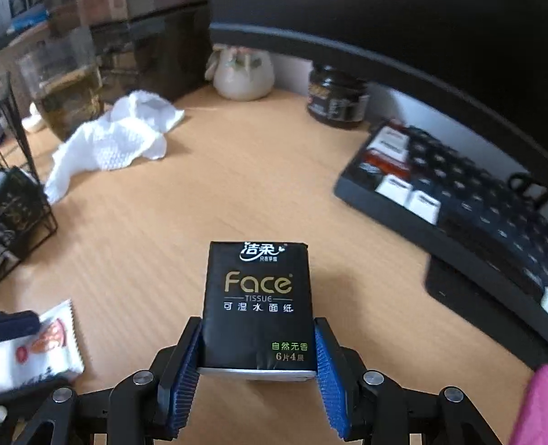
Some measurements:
| lens-to-surface at 137,363 distance (mm) | 121 |
| d(the surface at 321,27, the black tissue pack near 257,306) (mm) | 140 |
| extra depth of the surface at 107,113 over the black tissue pack near 257,306 (mm) | 138 |
| the surface at 321,27 or the surface at 448,132 in front | surface at 321,27 |
| the surface at 483,200 depth value (mm) | 178 |
